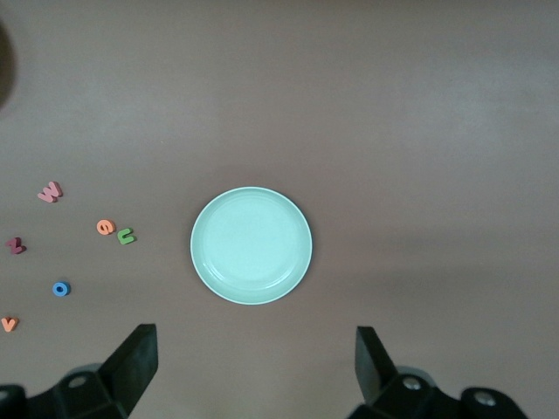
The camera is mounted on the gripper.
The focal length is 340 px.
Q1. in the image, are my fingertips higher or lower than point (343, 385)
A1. The fingertips are higher in the image.

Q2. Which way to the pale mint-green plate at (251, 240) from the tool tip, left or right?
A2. It's left for the pale mint-green plate at (251, 240).

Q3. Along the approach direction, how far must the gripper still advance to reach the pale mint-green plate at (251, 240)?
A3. Something like 40.6 centimetres.

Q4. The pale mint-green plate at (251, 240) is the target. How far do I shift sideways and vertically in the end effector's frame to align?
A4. It's 3.7 centimetres to the left and 3.7 centimetres down.

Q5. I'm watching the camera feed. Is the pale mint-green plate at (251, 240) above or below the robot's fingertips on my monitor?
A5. The pale mint-green plate at (251, 240) appears above the robot's fingertips in the picture.

